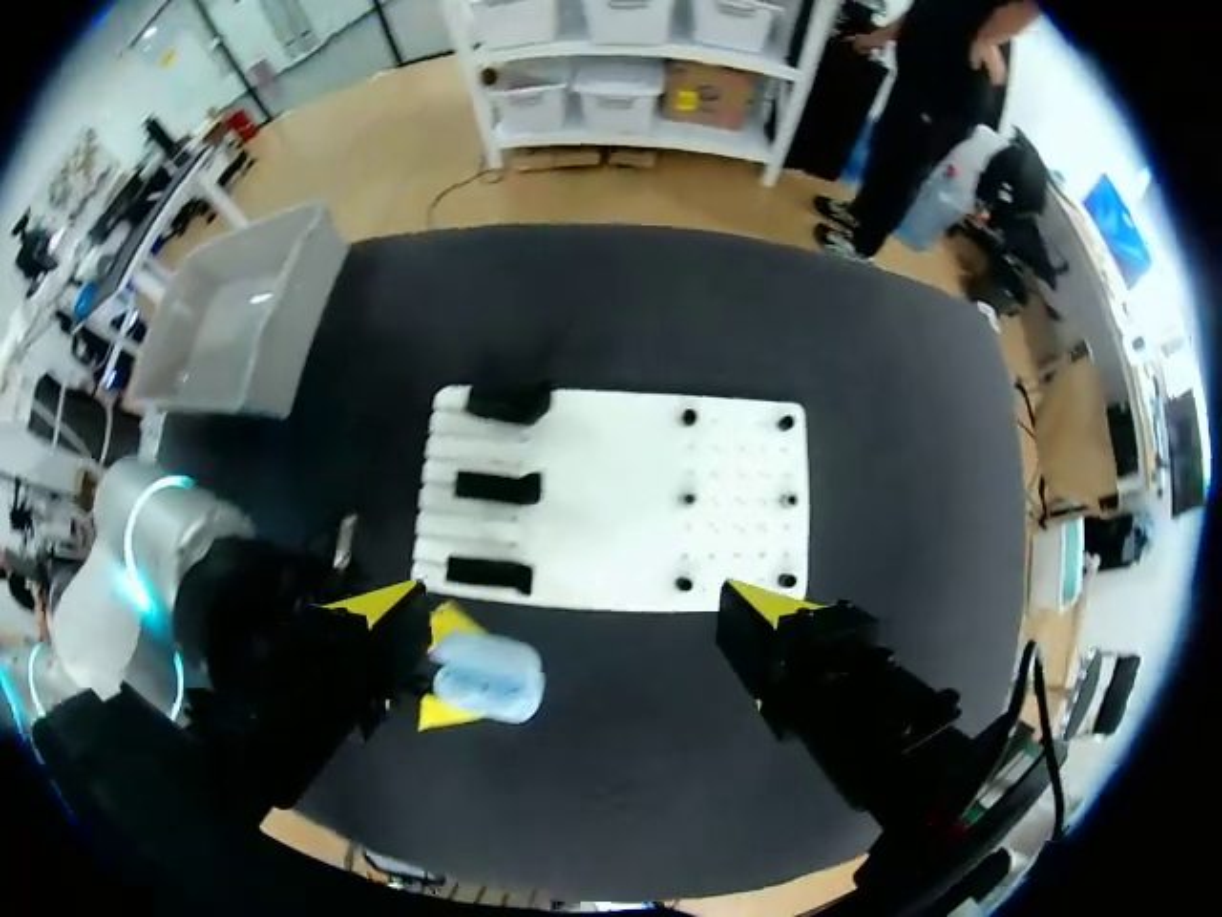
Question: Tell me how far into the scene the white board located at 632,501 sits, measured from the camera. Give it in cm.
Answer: 28.2

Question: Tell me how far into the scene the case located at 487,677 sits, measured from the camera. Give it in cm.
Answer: 14.8

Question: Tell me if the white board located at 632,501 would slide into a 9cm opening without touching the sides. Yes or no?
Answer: No

